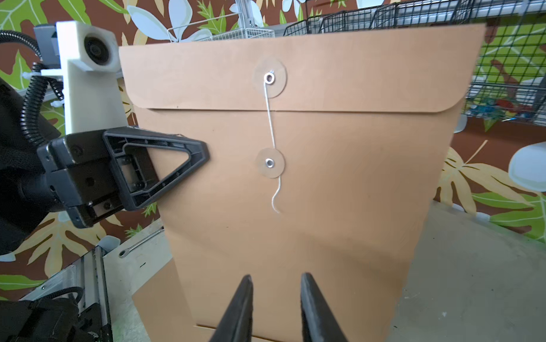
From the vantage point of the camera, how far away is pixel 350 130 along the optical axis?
13.5 centimetres

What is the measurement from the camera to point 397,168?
0.137m

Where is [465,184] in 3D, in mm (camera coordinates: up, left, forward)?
(-30, -450, 459)

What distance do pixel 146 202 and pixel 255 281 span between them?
13.1 cm

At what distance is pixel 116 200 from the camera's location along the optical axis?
17.6cm

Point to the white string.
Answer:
(273,135)

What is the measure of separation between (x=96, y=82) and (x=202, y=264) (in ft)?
0.623

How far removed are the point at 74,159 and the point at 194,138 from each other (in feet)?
0.270

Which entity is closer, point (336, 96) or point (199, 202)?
point (336, 96)

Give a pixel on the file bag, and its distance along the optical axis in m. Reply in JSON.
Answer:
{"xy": [330, 178], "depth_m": 0.151}

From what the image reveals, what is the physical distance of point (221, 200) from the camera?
18.2 cm

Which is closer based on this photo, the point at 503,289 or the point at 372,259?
the point at 372,259

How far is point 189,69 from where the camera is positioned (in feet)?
0.480

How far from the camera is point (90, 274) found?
22.10 inches

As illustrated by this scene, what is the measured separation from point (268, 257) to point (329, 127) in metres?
0.130

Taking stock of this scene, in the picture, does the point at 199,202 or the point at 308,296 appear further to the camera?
the point at 199,202

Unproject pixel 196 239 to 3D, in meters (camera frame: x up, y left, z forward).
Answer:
(-0.066, 0.080, 0.209)

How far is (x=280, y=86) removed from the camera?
0.444ft

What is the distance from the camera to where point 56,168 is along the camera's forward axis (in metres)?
0.148
